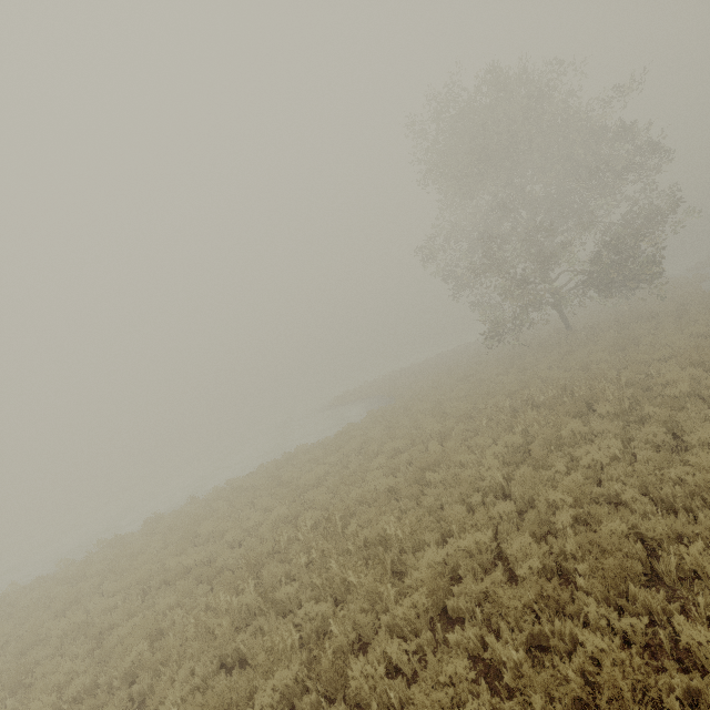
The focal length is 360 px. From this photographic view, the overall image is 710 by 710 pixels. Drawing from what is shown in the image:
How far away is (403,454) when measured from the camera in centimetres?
1289

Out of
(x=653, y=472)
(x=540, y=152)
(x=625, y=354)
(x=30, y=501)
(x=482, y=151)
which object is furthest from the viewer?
(x=30, y=501)

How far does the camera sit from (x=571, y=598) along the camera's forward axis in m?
5.26

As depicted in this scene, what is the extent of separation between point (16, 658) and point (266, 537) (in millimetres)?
6604

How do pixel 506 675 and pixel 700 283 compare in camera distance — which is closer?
pixel 506 675

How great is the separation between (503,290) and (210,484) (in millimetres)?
21668

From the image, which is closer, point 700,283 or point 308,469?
point 308,469

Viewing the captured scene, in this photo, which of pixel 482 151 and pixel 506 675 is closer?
pixel 506 675

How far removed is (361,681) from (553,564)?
3.14 metres

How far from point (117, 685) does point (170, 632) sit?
1.05m

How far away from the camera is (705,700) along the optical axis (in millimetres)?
3445

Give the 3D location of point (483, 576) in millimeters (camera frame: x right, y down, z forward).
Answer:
(2126, 3672, 5891)

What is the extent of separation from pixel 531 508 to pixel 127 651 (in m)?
9.09

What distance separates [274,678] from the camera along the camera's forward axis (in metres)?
5.34

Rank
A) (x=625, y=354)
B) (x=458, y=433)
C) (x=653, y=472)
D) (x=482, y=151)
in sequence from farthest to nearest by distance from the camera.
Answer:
(x=482, y=151) → (x=625, y=354) → (x=458, y=433) → (x=653, y=472)

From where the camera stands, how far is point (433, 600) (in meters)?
5.92

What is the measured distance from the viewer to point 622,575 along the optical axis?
4.94 meters

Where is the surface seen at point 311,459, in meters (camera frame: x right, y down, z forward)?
(-2.14, 5.11, 17.30)

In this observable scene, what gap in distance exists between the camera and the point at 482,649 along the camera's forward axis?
4.93 meters
